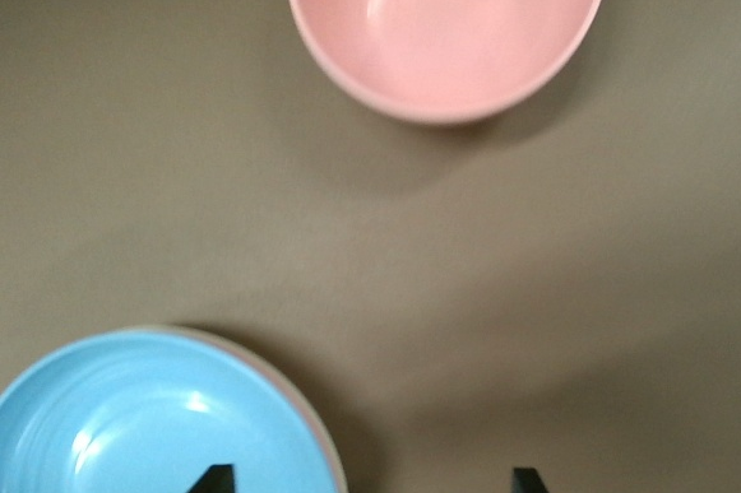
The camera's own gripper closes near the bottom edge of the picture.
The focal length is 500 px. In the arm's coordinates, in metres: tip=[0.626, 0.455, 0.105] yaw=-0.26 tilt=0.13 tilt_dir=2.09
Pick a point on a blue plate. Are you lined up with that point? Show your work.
Blue plate: pixel (152, 466)
Going straight down, the gripper lands at: (408, 405)
Gap right in the picture: about -0.142 m
Gap up in the picture: about -0.033 m
Picture right, in the arm's axes = (cos(yaw), sin(yaw)) = (cos(-0.26), sin(-0.26)) = (0.966, -0.257)
Picture up, in the arm's axes = (-sin(yaw), cos(yaw)) = (0.257, 0.966)
Move = gap right * picture right + gap up * picture up = -0.142 * (0.966, -0.257) + (-0.033) * (0.257, 0.966) = (-0.146, 0.005) m
Goal = tip + move = (0.626, 0.455) + (-0.146, 0.005) = (0.480, 0.460) m
Length of the move = sqrt((-0.146)^2 + 0.005^2) = 0.146 m
Lined up (within 0.02 m)? 0.146 >= 0.02, so no
